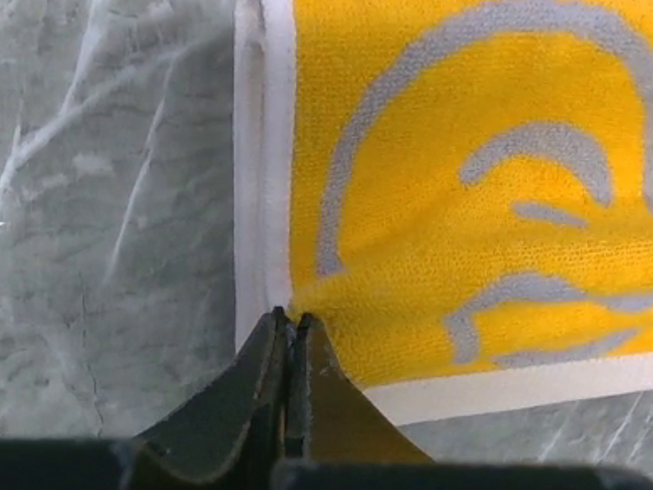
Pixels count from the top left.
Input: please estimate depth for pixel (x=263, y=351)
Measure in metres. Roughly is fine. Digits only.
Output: 0.12
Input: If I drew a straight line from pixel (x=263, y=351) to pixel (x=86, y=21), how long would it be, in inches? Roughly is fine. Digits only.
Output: 3
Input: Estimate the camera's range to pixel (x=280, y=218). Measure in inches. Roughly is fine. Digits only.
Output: 6
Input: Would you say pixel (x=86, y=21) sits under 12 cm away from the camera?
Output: No
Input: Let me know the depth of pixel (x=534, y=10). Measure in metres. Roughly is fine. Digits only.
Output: 0.16
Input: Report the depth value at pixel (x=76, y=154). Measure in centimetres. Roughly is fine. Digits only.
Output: 16
